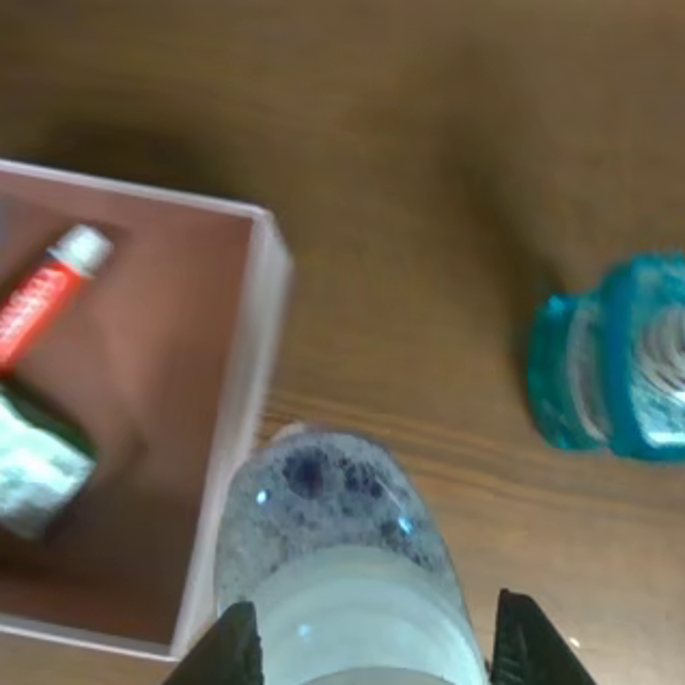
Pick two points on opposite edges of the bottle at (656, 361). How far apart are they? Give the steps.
True size: about 7.2 cm
Opposite edges: (656, 255), (656, 459)
Size in the image = 459 - 255 = 204 px
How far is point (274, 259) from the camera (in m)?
0.33
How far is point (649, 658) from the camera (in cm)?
36.9
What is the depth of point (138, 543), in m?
0.37
